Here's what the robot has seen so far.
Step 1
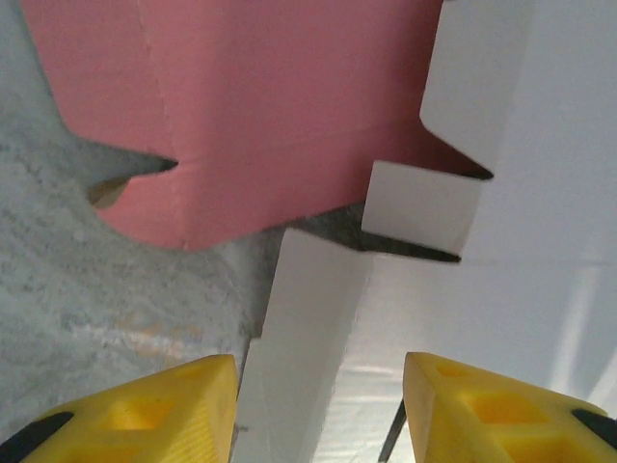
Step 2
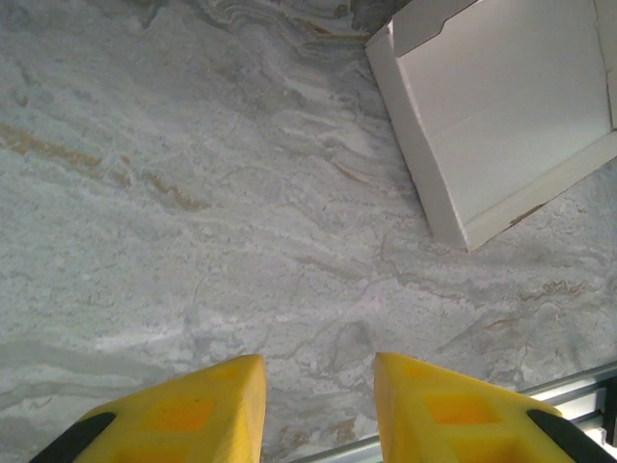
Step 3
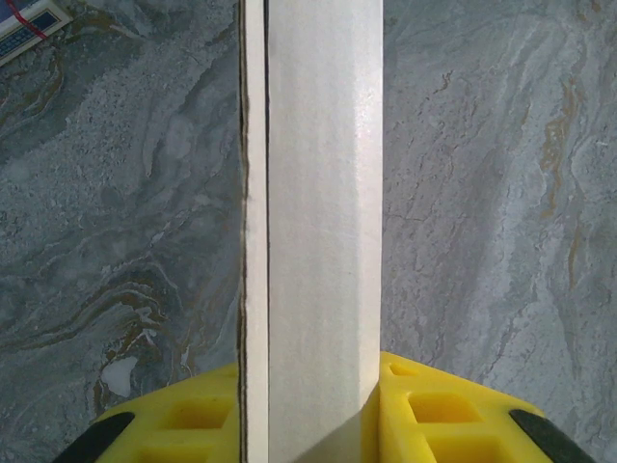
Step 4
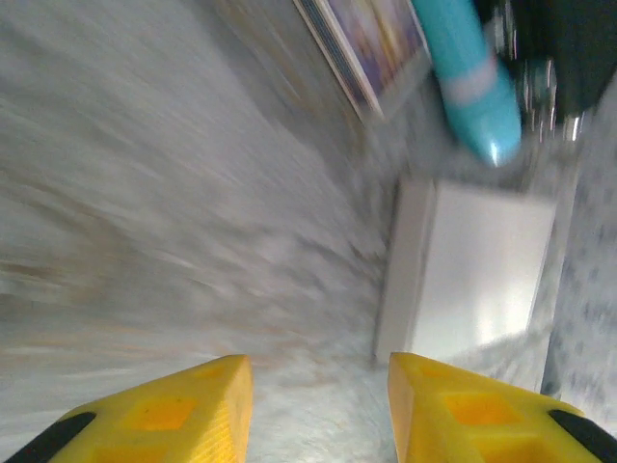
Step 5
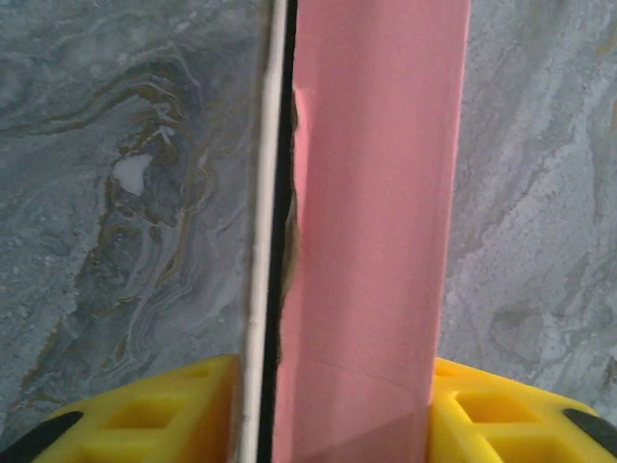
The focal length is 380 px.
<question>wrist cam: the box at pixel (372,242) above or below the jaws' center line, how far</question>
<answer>4.2cm up</answer>
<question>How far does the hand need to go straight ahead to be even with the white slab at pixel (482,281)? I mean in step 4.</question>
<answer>around 18.7cm</answer>
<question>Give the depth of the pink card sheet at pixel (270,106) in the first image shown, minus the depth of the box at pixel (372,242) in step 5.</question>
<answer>5.3cm</answer>
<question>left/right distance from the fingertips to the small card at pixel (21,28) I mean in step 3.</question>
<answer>15.8cm to the left</answer>
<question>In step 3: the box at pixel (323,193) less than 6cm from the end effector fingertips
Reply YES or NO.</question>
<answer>YES</answer>
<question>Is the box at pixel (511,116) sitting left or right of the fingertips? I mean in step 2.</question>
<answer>right</answer>
